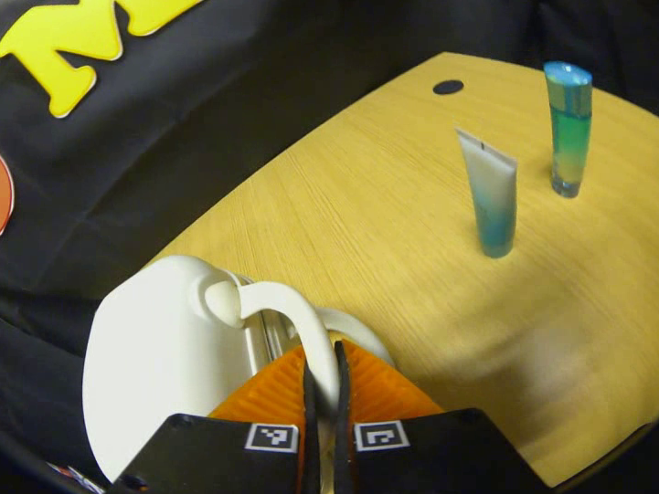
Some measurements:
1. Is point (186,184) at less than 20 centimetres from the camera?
No
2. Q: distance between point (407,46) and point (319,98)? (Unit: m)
About 0.210 metres
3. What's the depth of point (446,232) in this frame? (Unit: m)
About 0.229 metres
